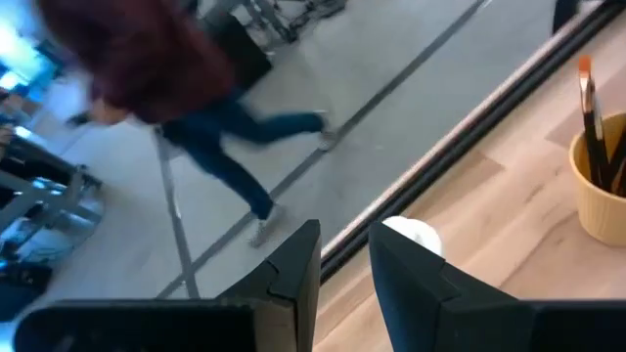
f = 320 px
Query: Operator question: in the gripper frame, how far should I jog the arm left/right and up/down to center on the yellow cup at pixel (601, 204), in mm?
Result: The sideways and vertical offset from the gripper's axis to the yellow cup at pixel (601, 204) is 203 mm to the right and 43 mm down.
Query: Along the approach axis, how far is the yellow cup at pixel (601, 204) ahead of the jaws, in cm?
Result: 11.8 cm.
